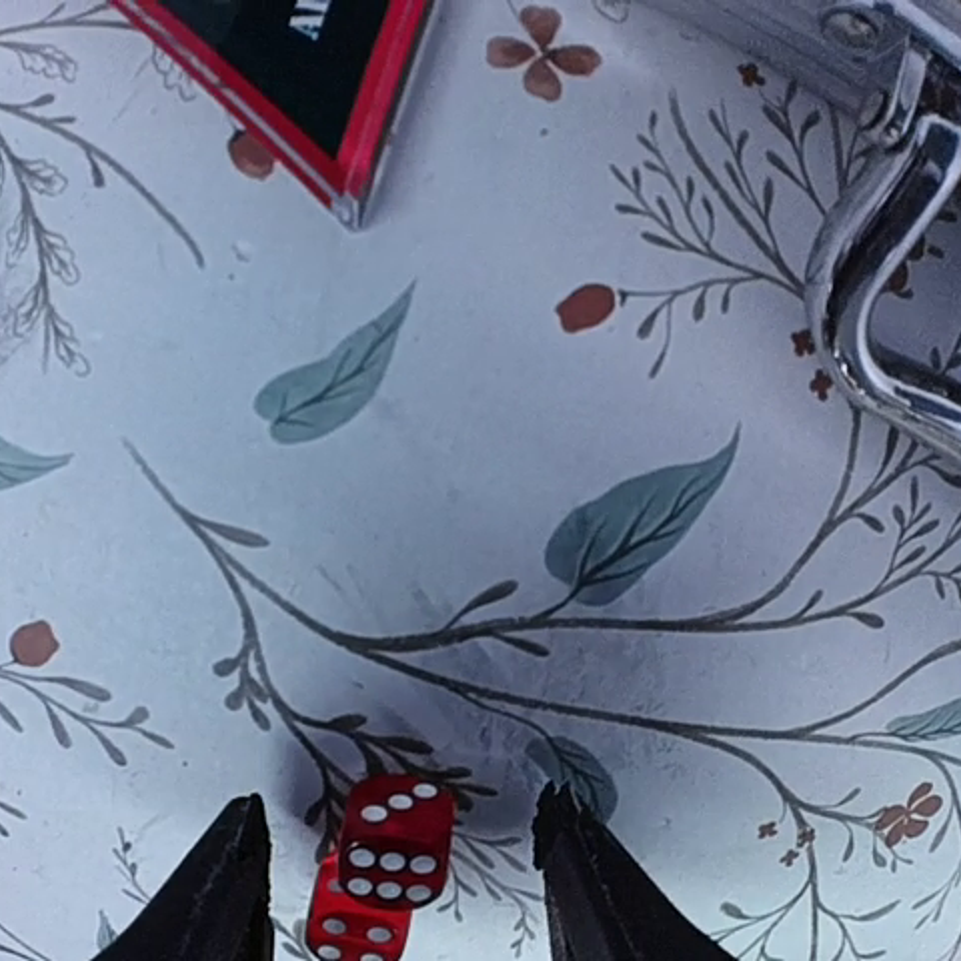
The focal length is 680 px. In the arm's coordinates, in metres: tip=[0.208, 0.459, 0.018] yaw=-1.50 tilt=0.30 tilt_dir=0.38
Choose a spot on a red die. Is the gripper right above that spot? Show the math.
Red die: at (397, 831)
Going straight down, the gripper lands at: (403, 827)
Offset right in the picture ≈ -0.001 m
Offset up in the picture ≈ 0.003 m
Picture right, in the arm's axes = (cos(yaw), sin(yaw)) = (cos(-1.50), sin(-1.50)) = (0.071, -0.997)
Picture up, in the arm's axes = (-sin(yaw), cos(yaw)) = (0.997, 0.071)
Move = offset right × picture right + offset up × picture up = -0.001 × (0.071, -0.997) + 0.003 × (0.997, 0.071) = (0.003, 0.001) m
Target = tip + move = (0.208, 0.459) + (0.003, 0.001) = (0.211, 0.460) m
Distance to move = √(0.003² + 0.001²) = 0.003 m
Lined up (within 0.02 m)? 0.003 < 0.02, so yes
